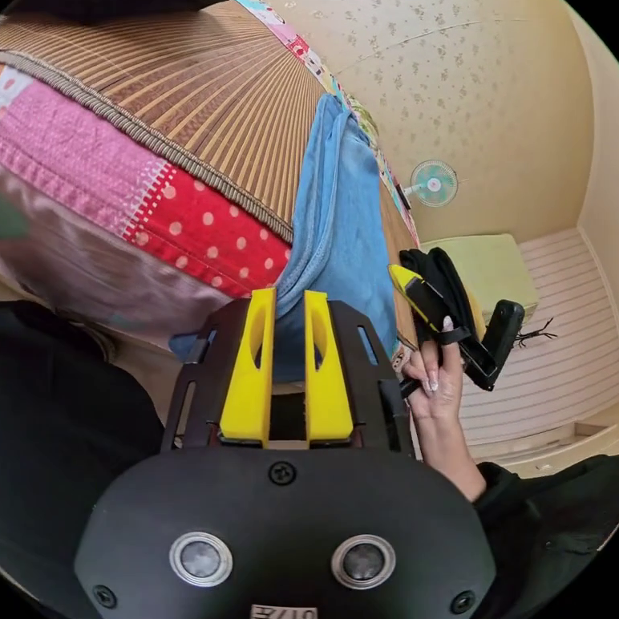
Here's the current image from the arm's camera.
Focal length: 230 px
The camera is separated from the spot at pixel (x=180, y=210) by 0.112 m.
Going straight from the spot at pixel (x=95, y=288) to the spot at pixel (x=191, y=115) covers 0.162 m.
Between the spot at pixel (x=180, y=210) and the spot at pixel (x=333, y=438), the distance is 0.137 m.
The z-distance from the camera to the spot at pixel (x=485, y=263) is 1.893 m.
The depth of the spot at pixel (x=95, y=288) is 0.141 m.
